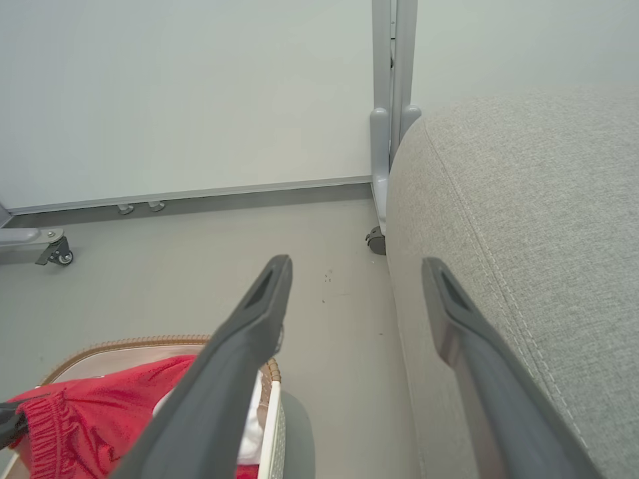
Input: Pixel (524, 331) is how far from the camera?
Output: 18.5 centimeters.
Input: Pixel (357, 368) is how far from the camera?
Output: 55.5 centimeters.
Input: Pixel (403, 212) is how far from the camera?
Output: 39.3 centimeters.
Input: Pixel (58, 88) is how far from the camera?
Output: 73.7 centimeters.
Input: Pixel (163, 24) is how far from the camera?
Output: 65.5 centimeters.
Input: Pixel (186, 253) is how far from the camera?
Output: 84.6 centimeters.
